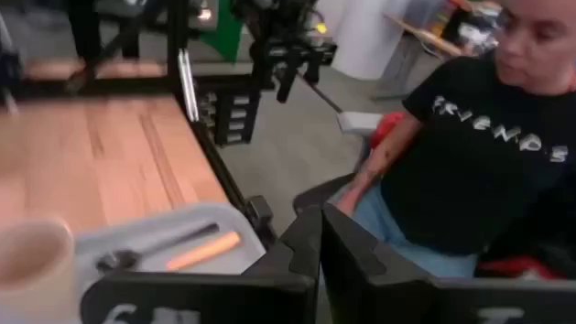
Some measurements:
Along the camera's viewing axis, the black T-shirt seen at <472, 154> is 22.7in out.
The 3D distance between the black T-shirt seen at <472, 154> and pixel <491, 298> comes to 25.2in.
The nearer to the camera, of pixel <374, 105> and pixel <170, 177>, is pixel <170, 177>.
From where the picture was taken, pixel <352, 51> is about 132.0in away.
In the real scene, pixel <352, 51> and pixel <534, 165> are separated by 122.2in, point to point.
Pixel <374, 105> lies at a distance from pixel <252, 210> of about 116.8in.
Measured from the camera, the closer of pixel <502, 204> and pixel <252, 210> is pixel <252, 210>.
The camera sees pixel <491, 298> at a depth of 1.4in.
